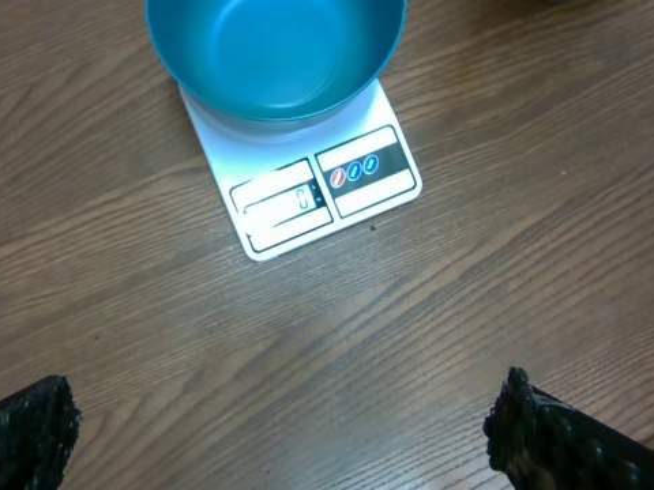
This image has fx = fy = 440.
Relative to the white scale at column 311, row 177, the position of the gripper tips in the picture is lower.
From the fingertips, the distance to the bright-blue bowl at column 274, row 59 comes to 306 millimetres.
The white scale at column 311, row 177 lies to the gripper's right.
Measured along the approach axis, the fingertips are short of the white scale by 267 millimetres.
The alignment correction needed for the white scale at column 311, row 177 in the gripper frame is 14 millimetres to the right and 33 millimetres down.
